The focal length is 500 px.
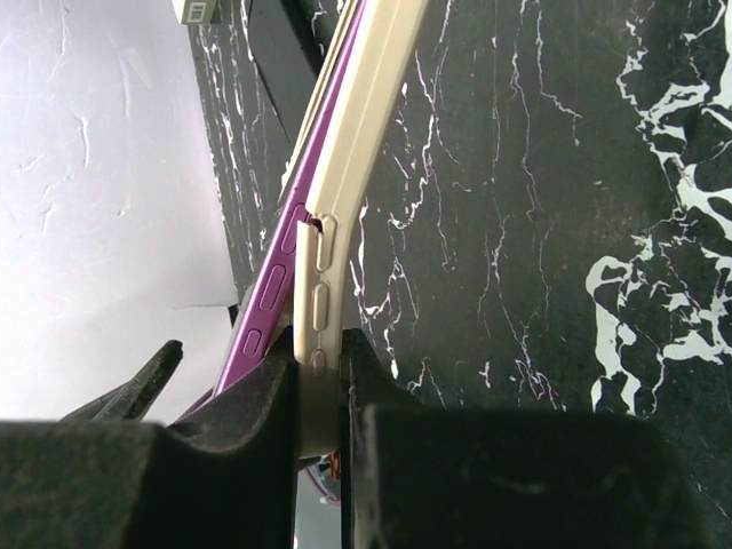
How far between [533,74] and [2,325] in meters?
0.66

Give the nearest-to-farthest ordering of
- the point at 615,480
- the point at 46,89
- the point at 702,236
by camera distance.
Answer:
1. the point at 615,480
2. the point at 702,236
3. the point at 46,89

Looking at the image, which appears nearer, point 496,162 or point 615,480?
point 615,480

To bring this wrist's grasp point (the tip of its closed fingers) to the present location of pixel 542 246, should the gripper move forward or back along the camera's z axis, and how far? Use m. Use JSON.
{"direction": "forward", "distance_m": 0.069}

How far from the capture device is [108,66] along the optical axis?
1.931 feet

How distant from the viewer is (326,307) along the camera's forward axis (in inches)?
4.31

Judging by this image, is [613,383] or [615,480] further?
[613,383]

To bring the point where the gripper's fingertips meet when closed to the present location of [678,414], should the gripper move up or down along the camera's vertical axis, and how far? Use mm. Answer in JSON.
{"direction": "down", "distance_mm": 32}

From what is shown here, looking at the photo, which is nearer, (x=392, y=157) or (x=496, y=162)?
(x=496, y=162)

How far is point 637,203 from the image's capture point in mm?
177

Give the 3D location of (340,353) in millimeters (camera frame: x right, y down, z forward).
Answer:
(-6, 19, 115)

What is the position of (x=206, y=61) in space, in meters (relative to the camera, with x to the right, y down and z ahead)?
(-0.184, -0.245, 0.564)

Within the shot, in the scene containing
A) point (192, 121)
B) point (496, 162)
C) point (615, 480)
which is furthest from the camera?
point (192, 121)

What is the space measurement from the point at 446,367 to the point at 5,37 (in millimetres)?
596

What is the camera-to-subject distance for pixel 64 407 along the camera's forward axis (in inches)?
25.68

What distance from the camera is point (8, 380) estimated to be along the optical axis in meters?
0.61

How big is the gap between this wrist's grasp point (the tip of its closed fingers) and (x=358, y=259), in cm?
22.2

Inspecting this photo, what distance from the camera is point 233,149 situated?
55.9cm

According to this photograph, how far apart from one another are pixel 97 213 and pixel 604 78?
0.61 meters

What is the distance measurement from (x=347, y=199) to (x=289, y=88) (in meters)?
0.30

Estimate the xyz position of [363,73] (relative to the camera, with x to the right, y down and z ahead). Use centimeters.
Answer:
(-0.1, -3.8, 9.4)

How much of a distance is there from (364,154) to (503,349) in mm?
182

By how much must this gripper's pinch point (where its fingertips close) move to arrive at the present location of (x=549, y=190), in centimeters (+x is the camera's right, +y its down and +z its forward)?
(8.9, -5.4, 5.9)

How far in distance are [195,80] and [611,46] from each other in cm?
59.0

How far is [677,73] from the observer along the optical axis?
0.16 metres

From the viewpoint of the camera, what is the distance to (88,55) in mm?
576

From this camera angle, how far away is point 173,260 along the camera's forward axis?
0.68 meters
